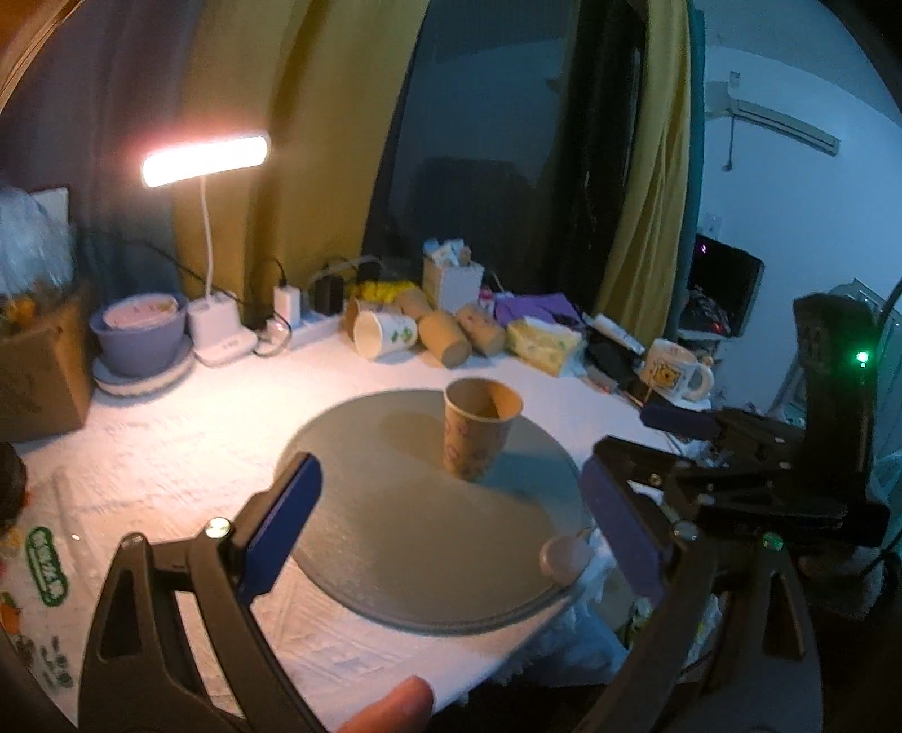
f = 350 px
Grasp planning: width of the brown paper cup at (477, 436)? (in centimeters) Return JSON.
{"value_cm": 6.3}

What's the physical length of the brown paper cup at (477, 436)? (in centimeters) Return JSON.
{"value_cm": 10.3}

